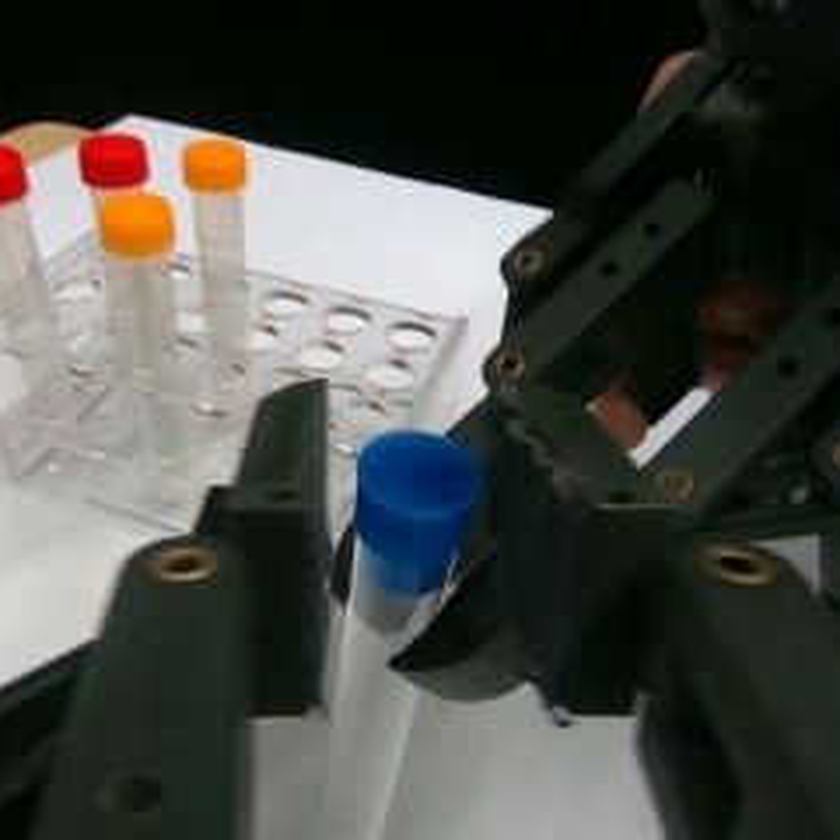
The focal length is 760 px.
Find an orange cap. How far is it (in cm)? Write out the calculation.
Location: (134, 218)
Edge pixels: (99, 225), (173, 225)
Size in pixels = 173 − 99 = 74 px
Actual size ≈ 2.0 cm
Distance = focal length × actual size / size in pixels = 760 × 2.0 / 74 = 20.5 cm
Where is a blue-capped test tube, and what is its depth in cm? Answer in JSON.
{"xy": [418, 467], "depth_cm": 10.4}
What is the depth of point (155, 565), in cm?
7.1
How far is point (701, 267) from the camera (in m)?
0.138
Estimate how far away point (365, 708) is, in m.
0.124
